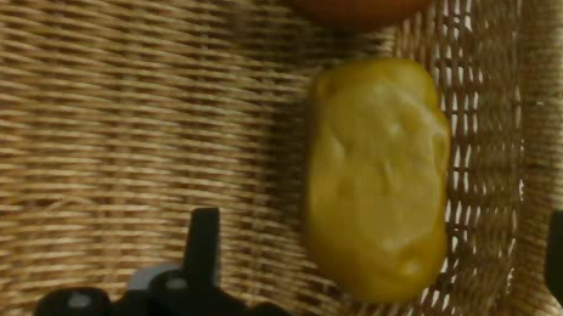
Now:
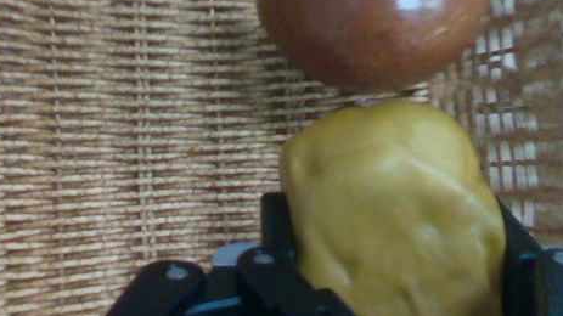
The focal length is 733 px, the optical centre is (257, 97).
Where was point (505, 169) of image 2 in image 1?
[453, 117]
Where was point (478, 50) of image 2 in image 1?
[441, 12]
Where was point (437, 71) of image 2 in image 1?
[404, 17]
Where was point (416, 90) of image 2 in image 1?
[384, 40]
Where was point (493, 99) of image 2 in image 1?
[449, 55]
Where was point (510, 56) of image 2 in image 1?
[468, 19]
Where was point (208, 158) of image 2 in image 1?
[189, 72]
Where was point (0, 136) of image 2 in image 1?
[4, 24]
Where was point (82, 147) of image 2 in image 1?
[78, 46]
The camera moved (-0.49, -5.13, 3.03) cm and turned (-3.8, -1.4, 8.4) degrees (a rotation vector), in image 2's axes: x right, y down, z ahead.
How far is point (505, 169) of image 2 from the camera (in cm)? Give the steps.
Match in image 1: (453, 117)
Lens distortion: small
With the camera's turn undone = (453, 117) rotated by (3.8, 1.4, -8.4) degrees = (470, 38)
Shift in y = 38 - 169 = -131 px
Pixels from centre = 38 - 97 = -59 px
Depth = (focal length · move down - pixels from centre · move ahead) / shift = (733 · (-5.13) - (-59) · 3.03) / (-131) = (-3760.29 - (-178.77)) / (-131) = -3581.52 / (-131) = 27.3 cm
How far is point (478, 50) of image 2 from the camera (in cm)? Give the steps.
Match in image 1: (441, 12)
Lens distortion: small
With the camera's turn undone = (441, 12) rotated by (3.8, 1.4, -8.4) degrees = (444, -66)
Shift in y = -66 - 50 = -116 px
Pixels from centre = -66 - 97 = -163 px
Depth = (focal length · move down - pixels from centre · move ahead) / shift = (733 · (-5.13) - (-163) · 3.03) / (-116) = (-3760.29 - (-493.89)) / (-116) = -3266.4 / (-116) = 28.2 cm
